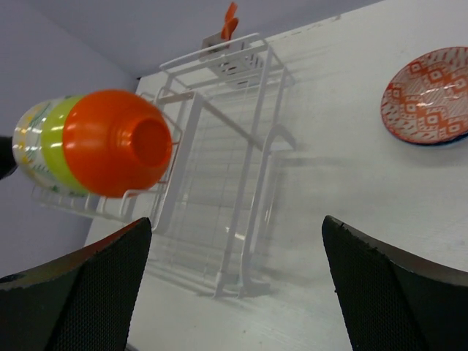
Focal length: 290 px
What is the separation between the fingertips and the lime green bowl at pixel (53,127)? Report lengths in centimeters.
The lime green bowl at pixel (53,127) is 22.3 cm away.
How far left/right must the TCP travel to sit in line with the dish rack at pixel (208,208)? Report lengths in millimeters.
It comes to 61 mm to the left.
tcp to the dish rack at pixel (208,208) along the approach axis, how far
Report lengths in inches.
The dish rack at pixel (208,208): 9.6 in.
